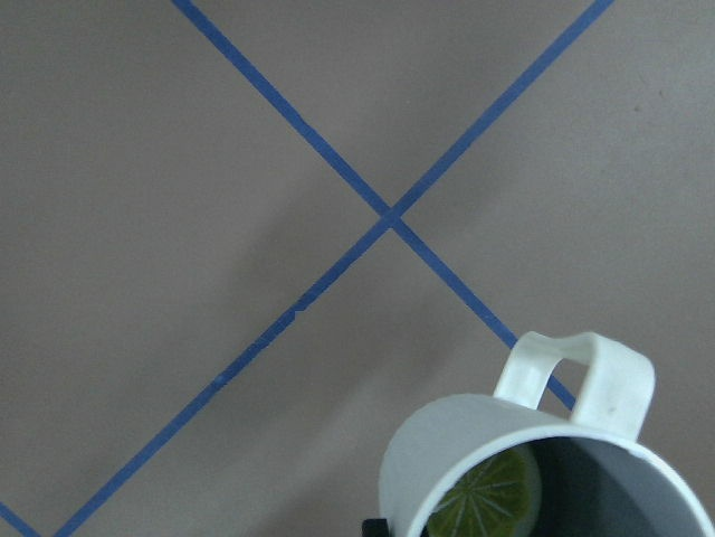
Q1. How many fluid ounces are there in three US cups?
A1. Three US cups contain 24 US fluid ounces.

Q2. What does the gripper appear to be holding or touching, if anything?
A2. It appears to be holding a white mug, though very little of the gripper is in view.

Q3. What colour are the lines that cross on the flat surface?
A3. Blue

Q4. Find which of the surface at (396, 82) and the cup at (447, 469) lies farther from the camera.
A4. surface at (396, 82)

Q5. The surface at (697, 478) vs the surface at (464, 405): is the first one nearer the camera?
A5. no

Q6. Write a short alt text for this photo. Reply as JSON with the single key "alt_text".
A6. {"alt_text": "A white mug with something green inside, tilted above a grey surface marked with crossing blue lines"}

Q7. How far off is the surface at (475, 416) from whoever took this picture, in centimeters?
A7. 20

